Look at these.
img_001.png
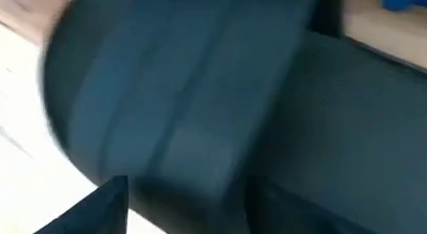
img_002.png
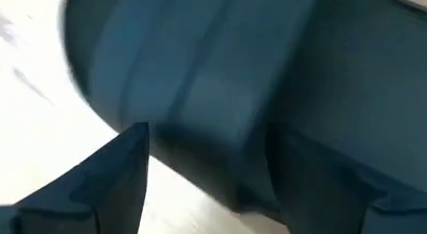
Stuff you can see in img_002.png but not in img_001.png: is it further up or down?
down
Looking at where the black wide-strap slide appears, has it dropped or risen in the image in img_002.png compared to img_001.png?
risen
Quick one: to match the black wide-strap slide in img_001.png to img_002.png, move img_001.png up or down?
up
